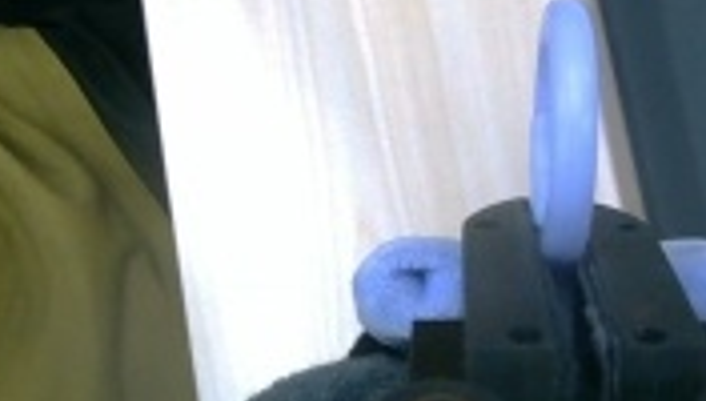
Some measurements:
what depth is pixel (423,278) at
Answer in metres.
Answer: I'd estimate 0.115 m.
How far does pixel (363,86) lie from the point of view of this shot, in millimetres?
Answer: That's 308 mm.
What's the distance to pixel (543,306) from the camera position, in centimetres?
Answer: 8.3 cm, roughly.
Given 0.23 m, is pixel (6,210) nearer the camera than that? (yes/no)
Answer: no
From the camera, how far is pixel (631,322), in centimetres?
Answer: I'd say 7.9 cm.
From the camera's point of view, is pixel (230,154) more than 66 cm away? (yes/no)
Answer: no
